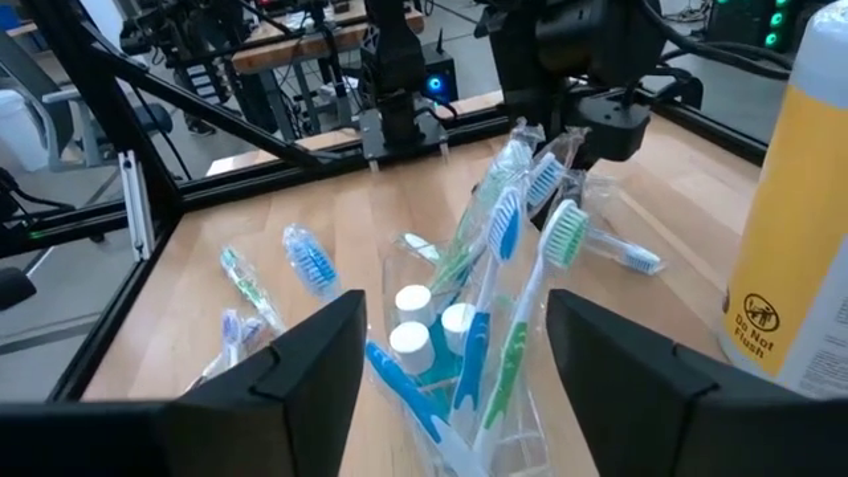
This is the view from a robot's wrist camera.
Prompt: Suppose you drive the end effector forward by 18 cm. Would you still come up short of the toothbrush at column 505, row 223?
Response: no

Prompt: The toothbrush at column 505, row 223 is to the right of the end effector, true?
Response: yes

